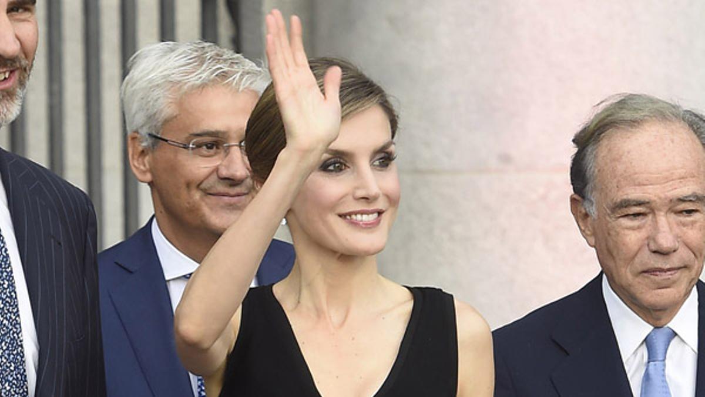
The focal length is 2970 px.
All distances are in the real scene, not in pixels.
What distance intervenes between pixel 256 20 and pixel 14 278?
225 inches

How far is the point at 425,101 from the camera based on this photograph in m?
10.9

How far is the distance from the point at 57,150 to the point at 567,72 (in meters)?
1.88

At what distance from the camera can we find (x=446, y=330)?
6.18 meters

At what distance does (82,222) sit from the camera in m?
6.77

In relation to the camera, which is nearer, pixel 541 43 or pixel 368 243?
pixel 368 243

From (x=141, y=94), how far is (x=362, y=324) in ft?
6.15

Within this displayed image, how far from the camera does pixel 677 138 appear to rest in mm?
7199

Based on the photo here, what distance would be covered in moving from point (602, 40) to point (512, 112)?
46 centimetres

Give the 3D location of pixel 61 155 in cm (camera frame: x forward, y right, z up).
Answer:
(1084, -106, 16)

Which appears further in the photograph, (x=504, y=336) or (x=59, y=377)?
(x=504, y=336)

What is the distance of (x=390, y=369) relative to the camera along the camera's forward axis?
6059 mm

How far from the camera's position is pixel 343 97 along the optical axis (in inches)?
241

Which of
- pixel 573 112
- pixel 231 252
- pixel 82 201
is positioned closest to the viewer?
pixel 231 252

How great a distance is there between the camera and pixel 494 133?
10648mm

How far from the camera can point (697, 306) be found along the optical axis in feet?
23.9

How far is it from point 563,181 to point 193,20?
2.10 m

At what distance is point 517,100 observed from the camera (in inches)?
416

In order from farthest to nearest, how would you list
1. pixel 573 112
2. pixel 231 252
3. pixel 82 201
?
pixel 573 112, pixel 82 201, pixel 231 252

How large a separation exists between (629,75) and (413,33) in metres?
0.95

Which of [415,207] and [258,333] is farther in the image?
[415,207]

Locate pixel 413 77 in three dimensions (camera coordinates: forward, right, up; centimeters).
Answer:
(1089, 22, 44)

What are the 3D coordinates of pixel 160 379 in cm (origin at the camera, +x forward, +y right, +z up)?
(728, -47, -44)
